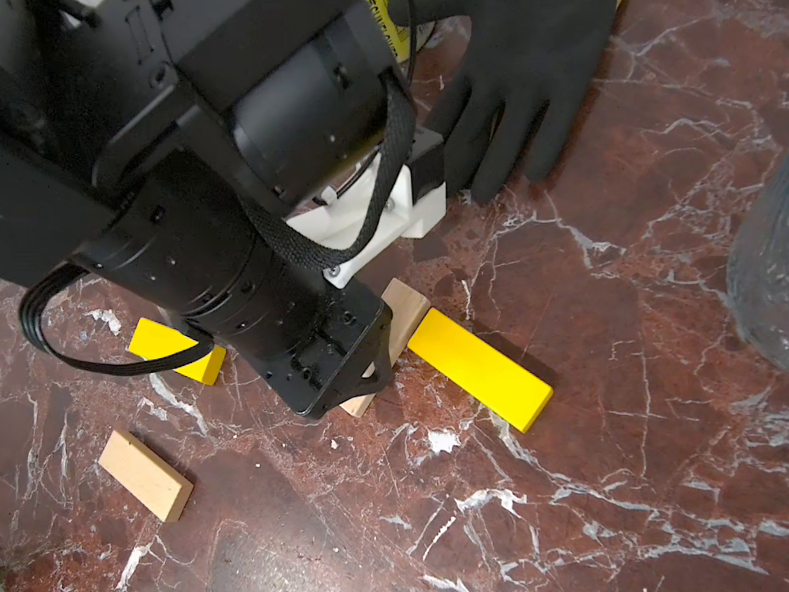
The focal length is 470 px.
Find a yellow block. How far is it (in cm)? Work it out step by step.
Location: (501, 384)
Opposite edges: (418, 328), (540, 411)
Apparent size = √((540 − 418)² + (411 − 328)²) = 148 px
True size ≈ 9.1 cm
Depth = focal length × true size / apparent size = 470 × 9.1 / 148 = 28.9 cm
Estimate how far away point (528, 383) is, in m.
0.280
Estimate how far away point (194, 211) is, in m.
0.162
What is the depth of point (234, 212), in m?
0.178
